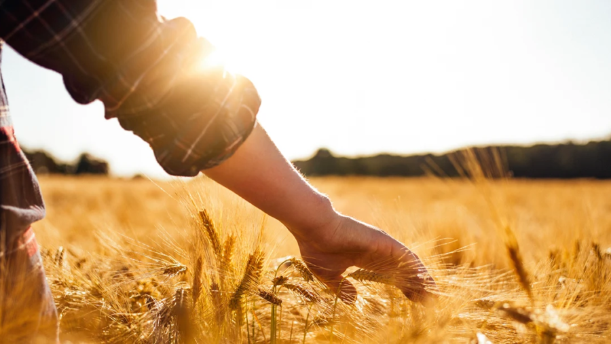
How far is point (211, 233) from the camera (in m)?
0.734
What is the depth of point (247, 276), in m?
0.706
